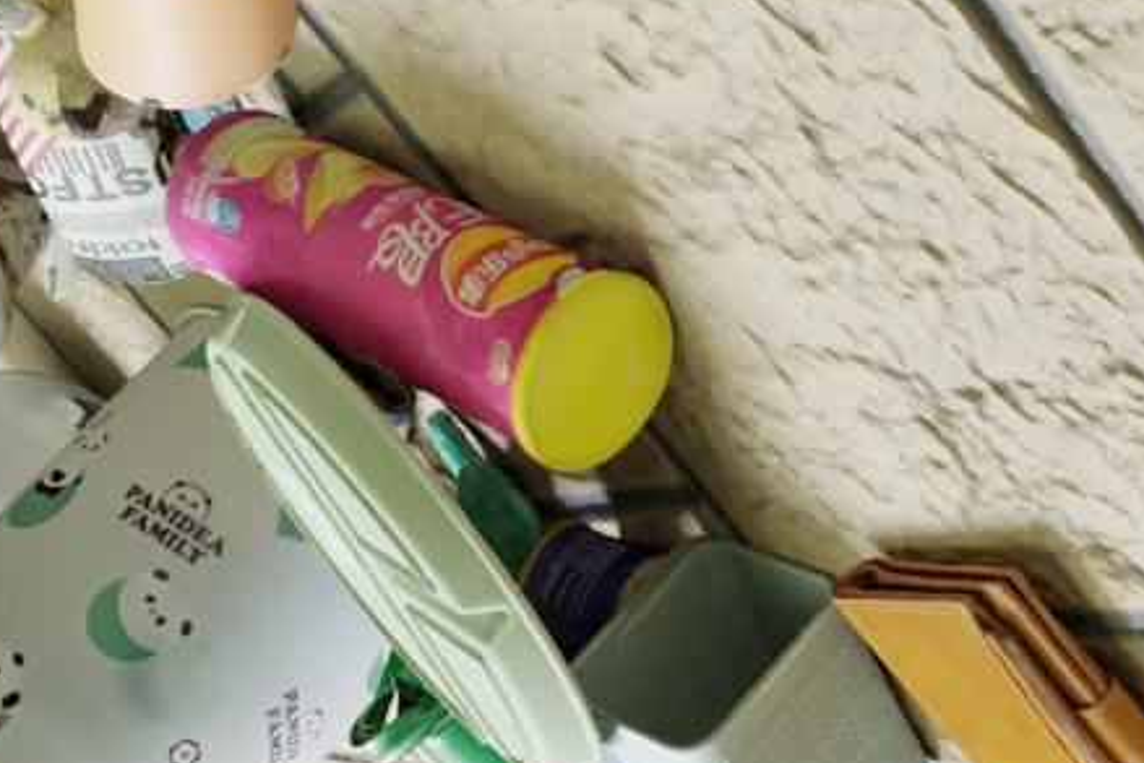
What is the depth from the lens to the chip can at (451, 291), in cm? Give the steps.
Edge pixels: (179, 138), (655, 406)
True size parallel to the image plane ≈ 20.0 cm
Apparent size = sqrt((655 - 179)^2 + (406 - 138)^2) = 546 px
Focal length ≈ 2390 px
Depth = focal length * true size / apparent size = 2390 * 20.0 / 546 = 87.5 cm
